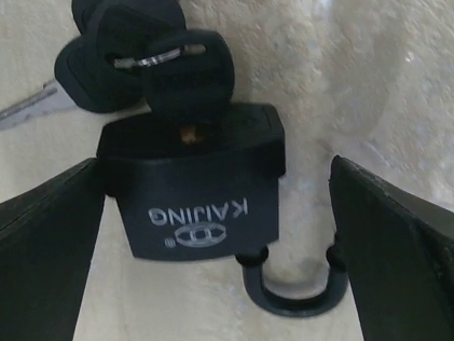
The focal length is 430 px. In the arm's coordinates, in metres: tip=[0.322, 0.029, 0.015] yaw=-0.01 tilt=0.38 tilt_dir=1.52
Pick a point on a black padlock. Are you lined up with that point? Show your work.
Black padlock: pixel (193, 189)
Spot straight below the gripper: (215, 166)
Error right in the image ≈ -0.007 m
Error up in the image ≈ 0.007 m (as if seen from straight overhead; perspective puts the point's pixel below the landing spot)
Image right, in the arm's axes = (cos(yaw), sin(yaw)) = (cos(-0.01), sin(-0.01)) = (1.000, -0.010)
Image up, in the arm's axes = (-sin(yaw), cos(yaw)) = (0.010, 1.000)
Move = error right × image right + error up × image up = -0.007 × (1.000, -0.010) + 0.007 × (0.010, 1.000) = (-0.007, 0.007) m
New position = tip + move = (0.322, 0.029) + (-0.007, 0.007) = (0.315, 0.036) m
Length of the move = √((-0.007)² + 0.007²) = 0.010 m
Lined up (within 0.02 m)? 0.010 < 0.02, so yes
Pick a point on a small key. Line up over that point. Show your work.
Small key: pixel (188, 87)
Spot straight below the gripper: (215, 166)
Error right in the image ≈ -0.008 m
Error up in the image ≈ 0.036 m
Image right, in the arm's axes = (cos(yaw), sin(yaw)) = (cos(-0.01), sin(-0.01)) = (1.000, -0.010)
Image up, in the arm's axes = (-sin(yaw), cos(yaw)) = (0.010, 1.000)
Move = error right × image right + error up × image up = -0.008 × (1.000, -0.010) + 0.036 × (0.010, 1.000) = (-0.008, 0.036) m
New position = tip + move = (0.322, 0.029) + (-0.008, 0.036) = (0.314, 0.065) m
Length of the move = √((-0.008)² + 0.036²) = 0.037 m
Lined up before the move (within 0.02 m)? 0.037 ≥ 0.02, so no
